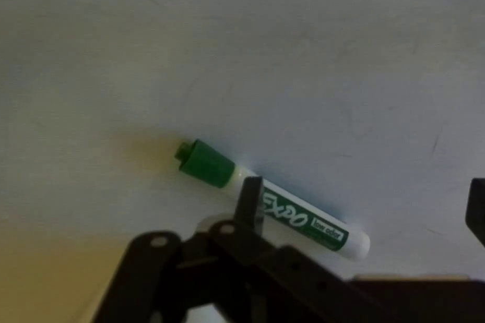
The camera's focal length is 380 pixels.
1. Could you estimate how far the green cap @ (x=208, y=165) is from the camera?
Approx. 19 centimeters.
